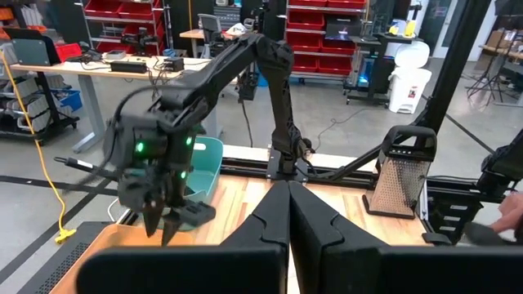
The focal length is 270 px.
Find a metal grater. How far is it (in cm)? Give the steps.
Location: (404, 162)
Edge pixels: (377, 163), (425, 179)
Size in the image = sqrt((425 - 377)**2 + (179 - 163)**2) = 51 px
Actual size ~ 12.1 cm
Depth = focal length * actual size / size in the image = 270 * 12.1 / 51 = 64.1 cm
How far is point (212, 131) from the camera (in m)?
2.755
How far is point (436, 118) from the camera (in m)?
0.661
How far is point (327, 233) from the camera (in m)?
0.064
